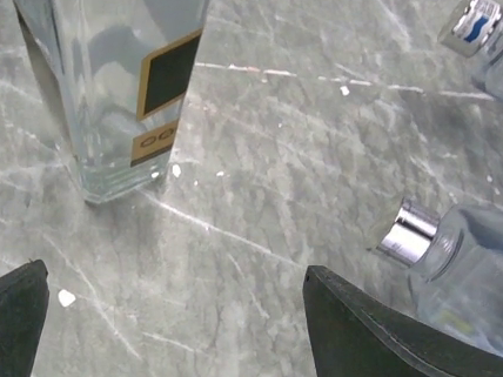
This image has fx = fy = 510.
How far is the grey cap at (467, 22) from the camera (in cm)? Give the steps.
True span ≈ 2.6 cm
Endpoints: (453, 13), (489, 36)
Span in the image = √((489 − 453)² + (36 − 13)²) = 43 px
Depth = focal length × true span / span in the image = 510 × 2.6 / 43 = 30.8 cm
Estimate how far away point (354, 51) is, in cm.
38.7
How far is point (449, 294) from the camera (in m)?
0.243
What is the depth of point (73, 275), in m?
0.303
